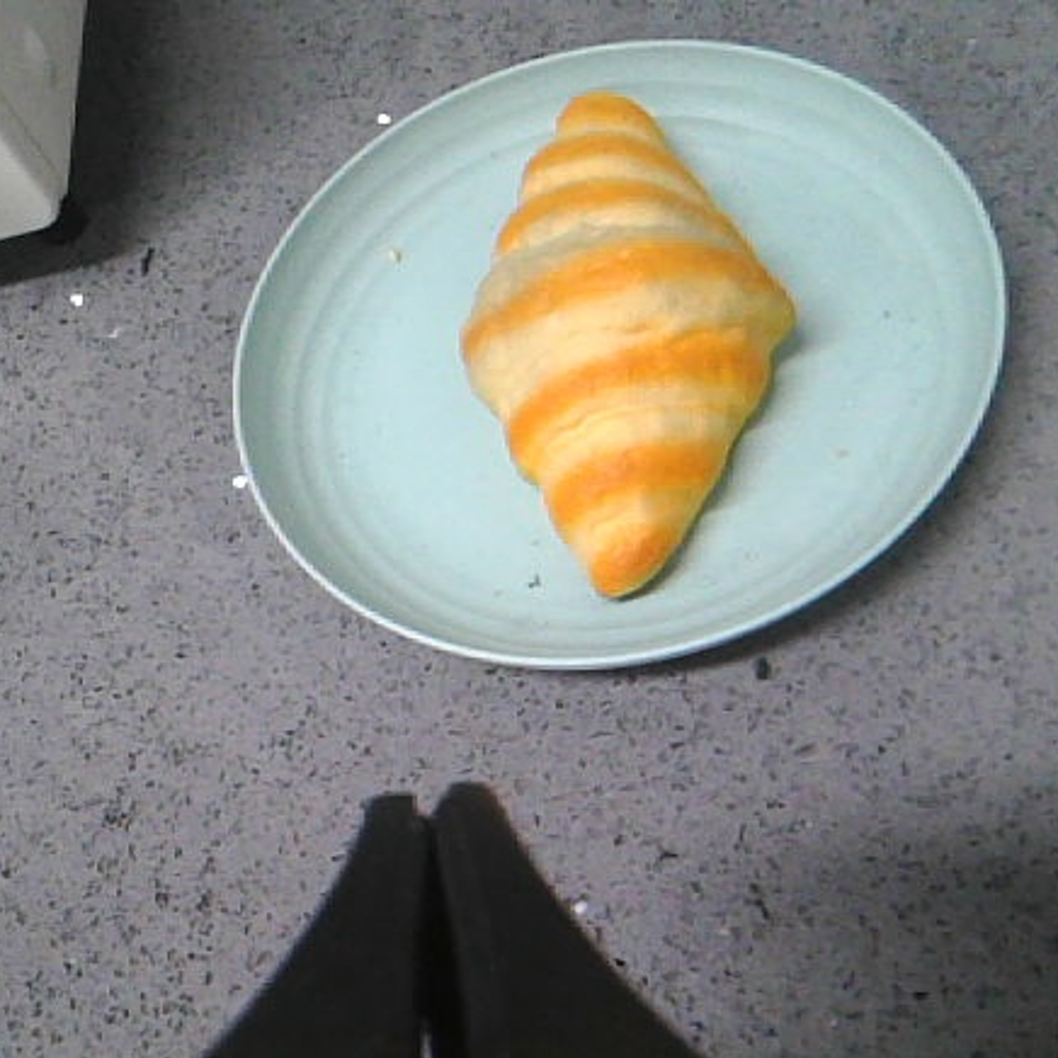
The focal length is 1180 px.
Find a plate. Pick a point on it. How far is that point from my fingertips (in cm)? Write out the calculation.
Where the fingertips would meet: at (447, 879), depth ≈ 11.7 cm
Plate: at (387, 484), depth ≈ 33.8 cm
Forward = object depth - fingertip depth = 33.8 - 11.7 = 22.1 cm
Right of the fingertips ≈ -1.6 cm
Down from the fingertips ≈ -5.3 cm
Distance = √(forward² + right² + down²) = √(22.1² + (-1.6)² + (-5.3)²) = 22.8 cm
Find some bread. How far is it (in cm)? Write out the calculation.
Pixel: (629, 321)
Edges: (486, 277), (747, 418)
Size in the image = √((747 - 486)² + (418 - 277)²) = 297 px
True size ≈ 7.7 cm
Distance = focal length × true size / size in the image = 1180 × 7.7 / 297 = 30.6 cm
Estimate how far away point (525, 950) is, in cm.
8.3
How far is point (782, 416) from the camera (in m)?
0.315
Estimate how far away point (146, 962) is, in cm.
29.2
